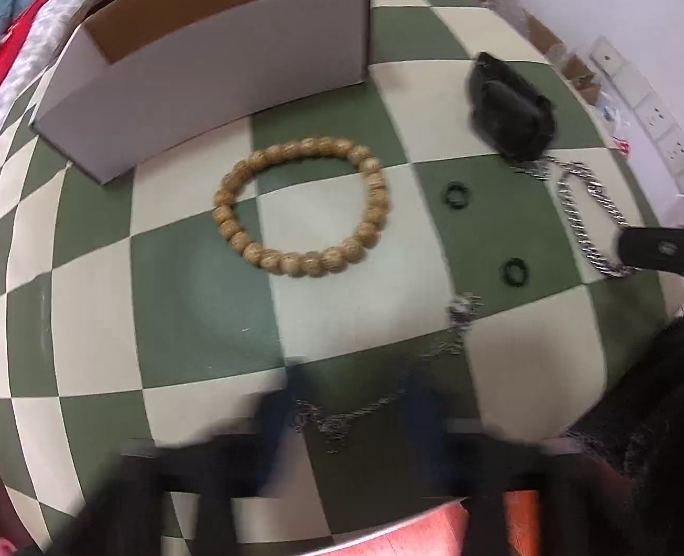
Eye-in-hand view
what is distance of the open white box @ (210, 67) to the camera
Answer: approx. 0.116 metres
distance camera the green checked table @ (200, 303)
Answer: approx. 0.133 metres
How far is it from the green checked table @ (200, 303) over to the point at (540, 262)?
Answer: approx. 0.158 metres
